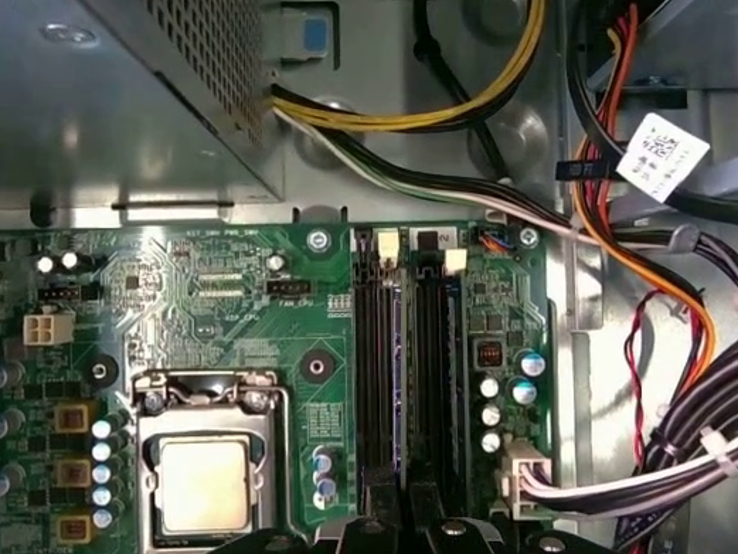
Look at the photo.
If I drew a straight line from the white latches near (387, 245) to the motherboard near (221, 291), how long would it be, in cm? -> About 6.0 cm.
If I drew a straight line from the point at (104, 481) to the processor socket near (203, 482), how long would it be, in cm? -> About 3.2 cm.
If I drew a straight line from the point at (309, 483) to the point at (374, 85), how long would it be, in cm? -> About 14.3 cm.
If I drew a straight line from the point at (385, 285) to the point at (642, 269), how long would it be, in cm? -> About 8.0 cm.
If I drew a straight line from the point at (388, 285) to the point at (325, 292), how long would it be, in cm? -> About 2.4 cm.
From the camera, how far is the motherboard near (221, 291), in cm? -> About 19.4 cm.
